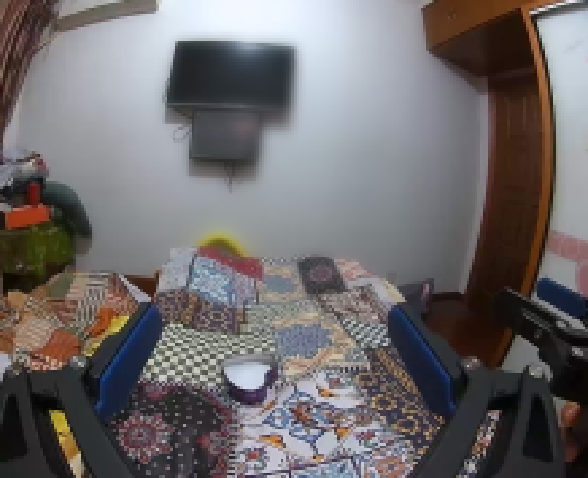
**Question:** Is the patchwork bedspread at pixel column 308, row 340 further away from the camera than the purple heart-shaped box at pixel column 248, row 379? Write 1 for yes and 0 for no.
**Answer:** 1

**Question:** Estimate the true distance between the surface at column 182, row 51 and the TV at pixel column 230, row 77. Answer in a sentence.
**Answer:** It's about 35 cm.

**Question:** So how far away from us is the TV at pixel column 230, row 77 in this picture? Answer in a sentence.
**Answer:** It's about 129 cm away.

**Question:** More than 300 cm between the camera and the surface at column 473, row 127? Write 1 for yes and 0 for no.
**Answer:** 0

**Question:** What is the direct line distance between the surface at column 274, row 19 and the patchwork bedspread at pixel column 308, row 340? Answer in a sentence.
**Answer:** I get 178 cm.

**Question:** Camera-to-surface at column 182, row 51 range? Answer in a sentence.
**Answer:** It's 119 cm away.

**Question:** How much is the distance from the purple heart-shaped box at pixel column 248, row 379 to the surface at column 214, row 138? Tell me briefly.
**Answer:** About 131 cm apart.

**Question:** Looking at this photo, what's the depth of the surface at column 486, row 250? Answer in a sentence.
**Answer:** It's about 176 cm away.

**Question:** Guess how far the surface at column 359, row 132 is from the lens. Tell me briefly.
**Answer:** Approximately 159 cm.

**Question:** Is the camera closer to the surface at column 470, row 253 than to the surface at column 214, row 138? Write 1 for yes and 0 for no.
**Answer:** 0

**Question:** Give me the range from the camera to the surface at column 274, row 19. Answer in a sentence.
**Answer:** The camera is 129 cm from the surface at column 274, row 19.

